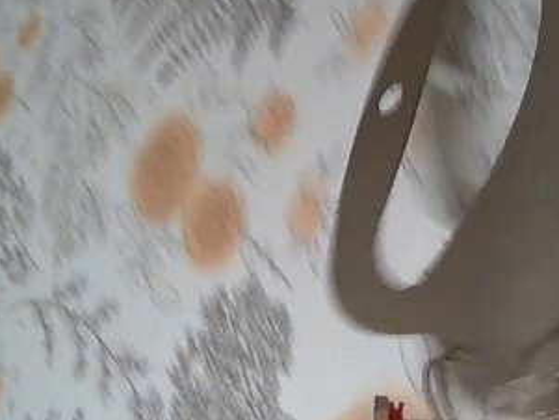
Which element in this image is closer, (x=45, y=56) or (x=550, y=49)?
(x=550, y=49)

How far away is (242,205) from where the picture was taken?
0.235 meters

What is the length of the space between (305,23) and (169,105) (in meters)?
0.071

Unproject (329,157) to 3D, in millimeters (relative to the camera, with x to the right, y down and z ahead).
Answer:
(15, -15, 212)

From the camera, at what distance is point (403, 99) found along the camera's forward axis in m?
0.197

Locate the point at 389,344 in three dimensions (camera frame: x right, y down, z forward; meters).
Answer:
(0.027, 0.034, 0.180)

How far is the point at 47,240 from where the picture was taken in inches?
12.77

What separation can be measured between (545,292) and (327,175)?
0.078 metres

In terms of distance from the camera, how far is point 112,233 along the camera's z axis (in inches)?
11.34

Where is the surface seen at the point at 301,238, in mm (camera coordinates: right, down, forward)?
(7, 8, 212)

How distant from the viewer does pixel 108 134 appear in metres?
0.311

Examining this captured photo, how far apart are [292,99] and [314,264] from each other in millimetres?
57

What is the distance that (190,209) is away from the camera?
255 mm

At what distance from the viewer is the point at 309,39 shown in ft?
0.763

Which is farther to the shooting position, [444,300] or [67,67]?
[67,67]

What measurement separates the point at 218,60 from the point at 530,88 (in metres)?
0.131

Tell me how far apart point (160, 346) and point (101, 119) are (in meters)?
0.115

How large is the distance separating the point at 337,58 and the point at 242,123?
0.140 ft

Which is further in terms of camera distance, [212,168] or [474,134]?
[212,168]

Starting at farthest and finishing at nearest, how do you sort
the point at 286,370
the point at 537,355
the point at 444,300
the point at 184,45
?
the point at 184,45 > the point at 286,370 > the point at 444,300 > the point at 537,355

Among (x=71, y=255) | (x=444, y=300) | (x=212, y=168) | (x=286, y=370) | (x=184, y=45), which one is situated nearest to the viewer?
(x=444, y=300)

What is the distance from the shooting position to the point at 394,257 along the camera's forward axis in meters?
0.185

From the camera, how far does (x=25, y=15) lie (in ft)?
1.353
